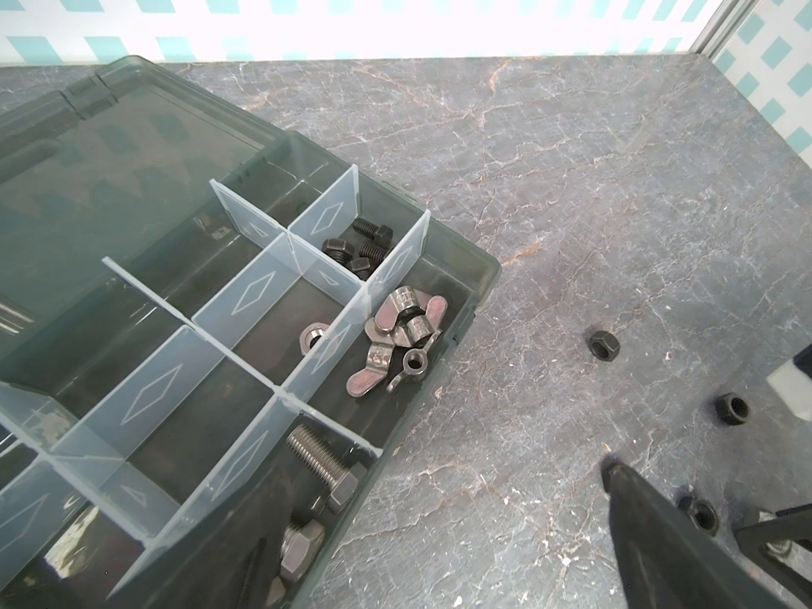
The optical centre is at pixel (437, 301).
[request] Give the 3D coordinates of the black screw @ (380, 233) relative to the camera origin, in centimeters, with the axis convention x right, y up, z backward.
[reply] (-5.3, 4.5, -27.5)
